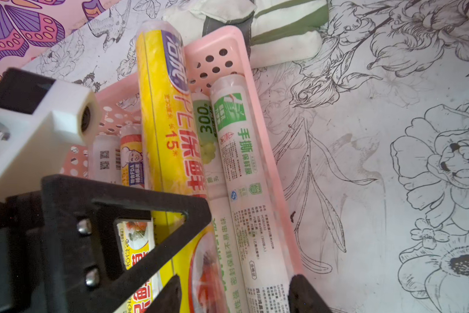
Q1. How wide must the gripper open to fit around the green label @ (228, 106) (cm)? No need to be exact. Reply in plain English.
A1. The physical width of the green label @ (228, 106) comes out to 3 centimeters.

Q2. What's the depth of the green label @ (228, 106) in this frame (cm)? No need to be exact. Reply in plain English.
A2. The green label @ (228, 106) lies at roughly 20 centimeters from the camera.

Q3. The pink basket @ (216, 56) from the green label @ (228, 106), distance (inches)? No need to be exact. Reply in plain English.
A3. The real-world distance between the pink basket @ (216, 56) and the green label @ (228, 106) is approximately 2 inches.

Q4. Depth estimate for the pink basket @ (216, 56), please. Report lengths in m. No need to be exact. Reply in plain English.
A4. In camera coordinates, the pink basket @ (216, 56) has a depth of 0.20 meters.

